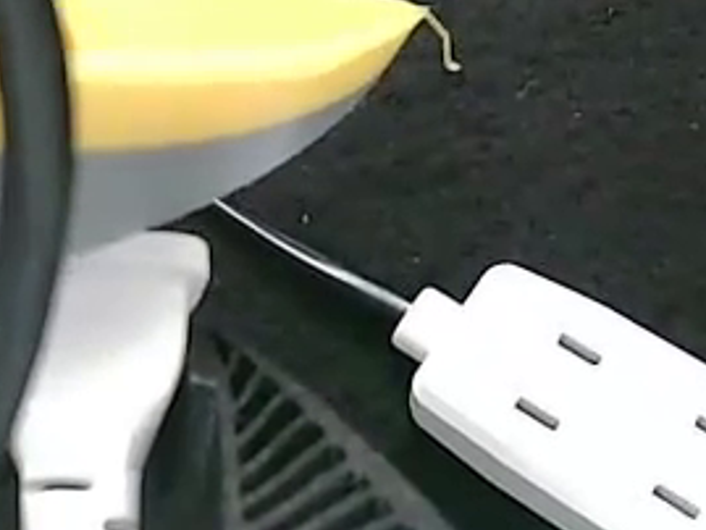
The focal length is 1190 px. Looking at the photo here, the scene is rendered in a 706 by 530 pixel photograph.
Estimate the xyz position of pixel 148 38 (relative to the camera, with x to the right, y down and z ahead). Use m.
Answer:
(-0.016, -0.018, 0.095)

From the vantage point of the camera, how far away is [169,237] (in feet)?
0.406

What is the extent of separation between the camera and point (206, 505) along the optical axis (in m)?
0.109

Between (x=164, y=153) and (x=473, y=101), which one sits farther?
(x=473, y=101)

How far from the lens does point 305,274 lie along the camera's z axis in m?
0.211

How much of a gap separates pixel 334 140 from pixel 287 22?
0.107 meters

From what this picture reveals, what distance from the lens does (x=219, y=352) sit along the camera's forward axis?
12.3 centimetres

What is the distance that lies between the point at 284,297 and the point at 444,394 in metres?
0.035

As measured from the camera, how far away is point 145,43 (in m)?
0.094

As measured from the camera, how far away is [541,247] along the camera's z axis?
21.5 centimetres

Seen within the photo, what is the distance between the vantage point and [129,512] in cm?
11.2

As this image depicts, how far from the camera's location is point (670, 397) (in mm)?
189

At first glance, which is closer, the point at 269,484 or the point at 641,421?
the point at 269,484

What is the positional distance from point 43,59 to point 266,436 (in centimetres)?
5.1

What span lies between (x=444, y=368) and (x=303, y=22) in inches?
3.51

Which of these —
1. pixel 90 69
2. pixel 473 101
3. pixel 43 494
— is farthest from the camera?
pixel 473 101

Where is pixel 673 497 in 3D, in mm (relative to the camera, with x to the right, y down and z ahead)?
(45, 33, 185)

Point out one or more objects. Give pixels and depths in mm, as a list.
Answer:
- white outlet socket block (604, 421): 188 mm
- white two-prong plug (93, 455): 112 mm
